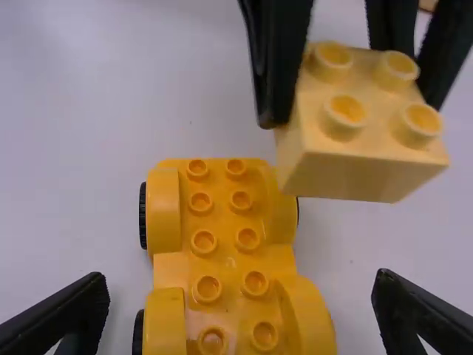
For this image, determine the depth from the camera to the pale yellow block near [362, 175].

Maybe 2.5 in.

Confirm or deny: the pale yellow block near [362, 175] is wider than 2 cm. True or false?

True

